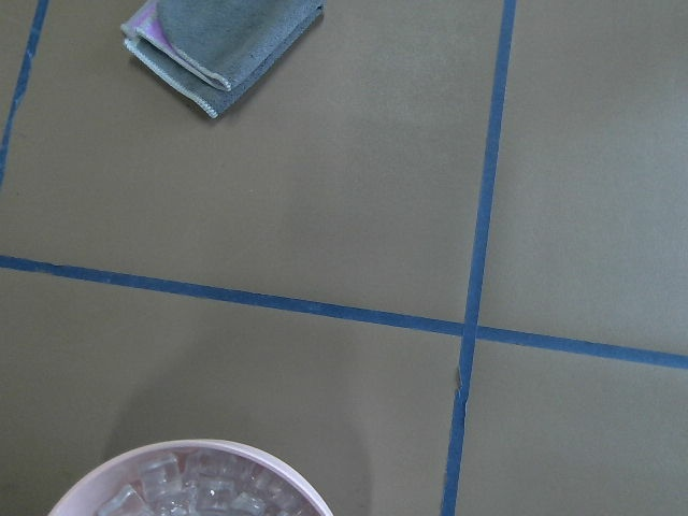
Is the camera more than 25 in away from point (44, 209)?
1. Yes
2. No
2
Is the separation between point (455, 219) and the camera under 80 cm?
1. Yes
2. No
1
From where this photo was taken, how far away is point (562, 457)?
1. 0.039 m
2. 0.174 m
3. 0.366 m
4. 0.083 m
3
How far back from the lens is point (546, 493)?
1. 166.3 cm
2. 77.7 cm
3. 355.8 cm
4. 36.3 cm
4
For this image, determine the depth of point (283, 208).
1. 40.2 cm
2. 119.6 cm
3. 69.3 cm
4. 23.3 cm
1
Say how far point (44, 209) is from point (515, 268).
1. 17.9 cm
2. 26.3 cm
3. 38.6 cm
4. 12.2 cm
3
